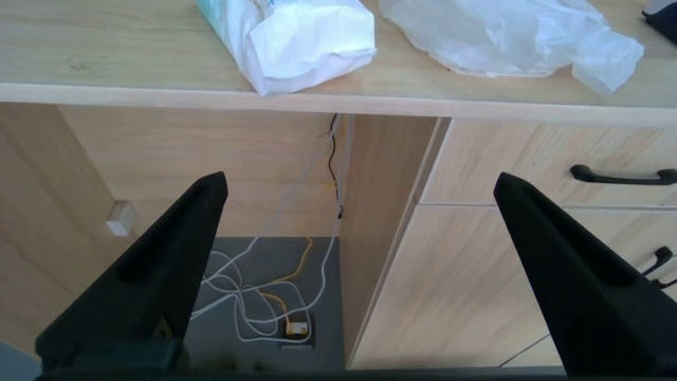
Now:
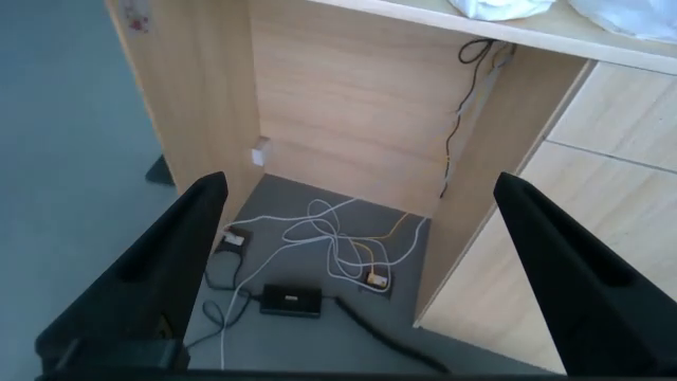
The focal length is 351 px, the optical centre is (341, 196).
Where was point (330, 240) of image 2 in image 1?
[234, 299]
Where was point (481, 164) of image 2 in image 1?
[367, 196]
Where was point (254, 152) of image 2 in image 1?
[111, 224]
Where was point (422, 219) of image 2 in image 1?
[330, 242]
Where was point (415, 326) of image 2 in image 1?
[348, 368]
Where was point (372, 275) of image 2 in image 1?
[290, 324]
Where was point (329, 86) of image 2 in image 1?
[175, 132]
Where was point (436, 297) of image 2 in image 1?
[358, 346]
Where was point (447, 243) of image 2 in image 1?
[356, 282]
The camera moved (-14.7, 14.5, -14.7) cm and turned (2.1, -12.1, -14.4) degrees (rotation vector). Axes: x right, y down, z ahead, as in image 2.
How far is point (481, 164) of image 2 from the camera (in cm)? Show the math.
In image 1: (367, 196)
Lens distortion: small
Corrected for the turn = (367, 196) rotated by (-2.1, 12.1, 14.4) degrees = (441, 225)
Disparity in y = 225 − 164 = 61 px
Pixels from centre = 225 − 196 = 29 px
Depth = (focal length × move down − pixels from centre × move ahead) ÷ disparity = (351 × 14.5 − 29 × (-14.7)) ÷ 61 = (5089.5 − (-426.3)) ÷ 61 = 5515.8 ÷ 61 = 90.4 cm
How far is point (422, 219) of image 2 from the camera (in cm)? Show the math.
In image 1: (330, 242)
Lens distortion: small
Corrected for the turn = (330, 242) rotated by (-2.1, 12.1, 14.4) degrees = (391, 261)
Disparity in y = 261 − 219 = 42 px
Pixels from centre = 261 − 196 = 65 px
Depth = (focal length × move down − pixels from centre × move ahead) ÷ disparity = (351 × 14.5 − 65 × (-14.7)) ÷ 42 = (5089.5 − (-955.5)) ÷ 42 = 6045 ÷ 42 = 143.9 cm
